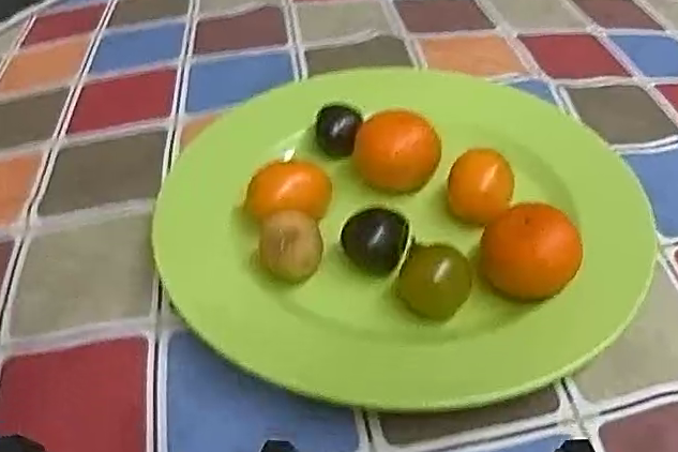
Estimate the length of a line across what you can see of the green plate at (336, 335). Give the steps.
Real size ≈ 21.4 cm
Edges: (153, 239), (656, 239)
Size in pixels = 656 - 153 = 503 px
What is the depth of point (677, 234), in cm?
31.1
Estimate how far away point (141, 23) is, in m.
0.45
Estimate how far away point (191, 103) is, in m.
0.37
